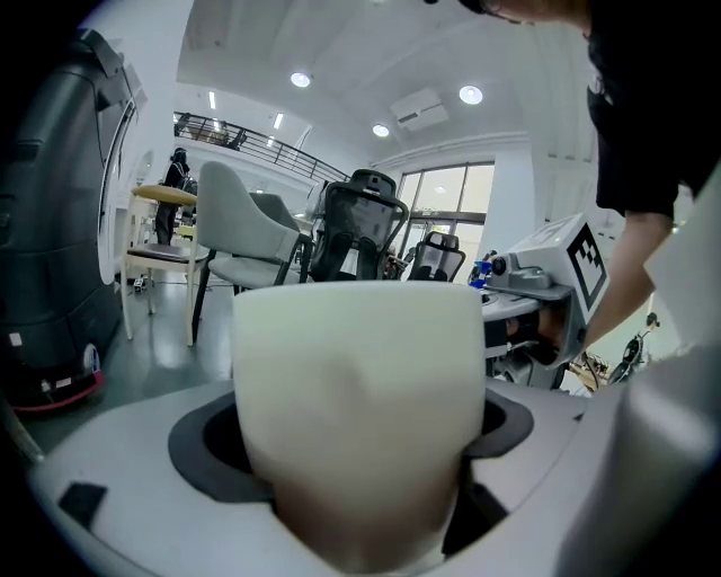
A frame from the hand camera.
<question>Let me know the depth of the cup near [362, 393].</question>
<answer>The camera is 0.062 metres from the cup near [362, 393].</answer>
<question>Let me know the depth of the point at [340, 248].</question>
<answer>The camera is 1.057 metres from the point at [340, 248].</answer>
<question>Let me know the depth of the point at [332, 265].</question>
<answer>The camera is 1.056 metres from the point at [332, 265].</answer>
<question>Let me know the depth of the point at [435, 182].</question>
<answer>The camera is 4.631 metres from the point at [435, 182].</answer>
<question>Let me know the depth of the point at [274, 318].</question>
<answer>The camera is 0.065 metres from the point at [274, 318].</answer>
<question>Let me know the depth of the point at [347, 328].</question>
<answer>The camera is 0.065 metres from the point at [347, 328].</answer>
